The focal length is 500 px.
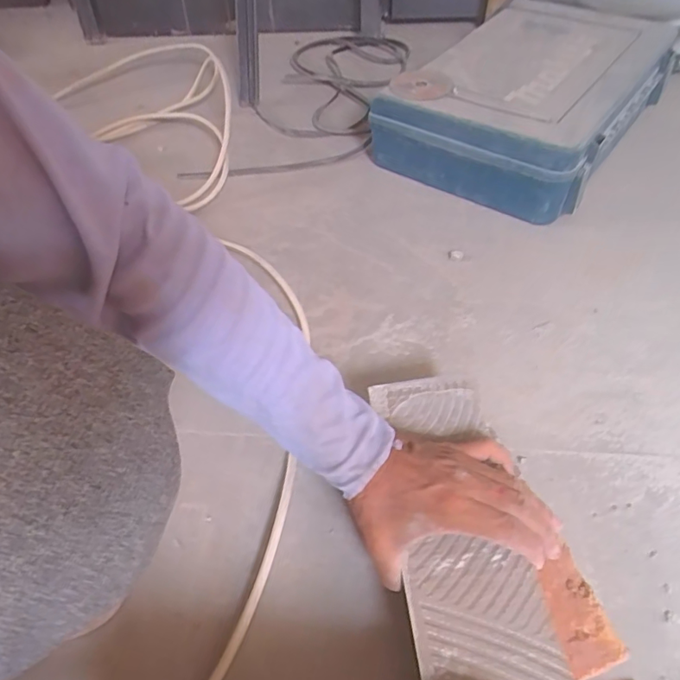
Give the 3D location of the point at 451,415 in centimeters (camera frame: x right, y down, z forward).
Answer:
(9.9, 6.6, 44.5)

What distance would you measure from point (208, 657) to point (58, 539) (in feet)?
1.10

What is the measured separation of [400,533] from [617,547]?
20.2 centimetres

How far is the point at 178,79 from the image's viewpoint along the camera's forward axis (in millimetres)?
1019

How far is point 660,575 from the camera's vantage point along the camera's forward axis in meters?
0.41

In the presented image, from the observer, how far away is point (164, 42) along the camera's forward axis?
1079 millimetres

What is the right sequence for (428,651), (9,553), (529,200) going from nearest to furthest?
(9,553) < (428,651) < (529,200)

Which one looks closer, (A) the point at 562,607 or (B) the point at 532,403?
(A) the point at 562,607

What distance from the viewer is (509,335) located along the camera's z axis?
57.8 centimetres

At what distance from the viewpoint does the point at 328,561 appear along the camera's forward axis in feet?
1.43

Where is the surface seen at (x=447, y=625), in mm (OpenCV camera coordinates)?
(73, 195, 345)

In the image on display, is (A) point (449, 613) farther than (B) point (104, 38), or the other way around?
(B) point (104, 38)

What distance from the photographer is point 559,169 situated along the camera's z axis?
62.1cm

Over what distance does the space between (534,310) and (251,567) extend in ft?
1.37

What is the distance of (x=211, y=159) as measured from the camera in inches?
34.63

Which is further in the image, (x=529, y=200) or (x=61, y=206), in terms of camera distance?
(x=529, y=200)

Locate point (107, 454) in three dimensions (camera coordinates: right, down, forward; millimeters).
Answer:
(-67, 33, 147)

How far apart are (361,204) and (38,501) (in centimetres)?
66.6

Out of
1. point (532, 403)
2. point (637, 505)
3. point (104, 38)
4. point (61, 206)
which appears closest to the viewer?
point (61, 206)

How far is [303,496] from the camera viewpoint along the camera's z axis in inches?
18.59

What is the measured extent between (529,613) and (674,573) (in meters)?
0.15

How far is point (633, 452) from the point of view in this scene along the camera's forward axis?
0.47m

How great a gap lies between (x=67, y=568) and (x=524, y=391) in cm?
47.4
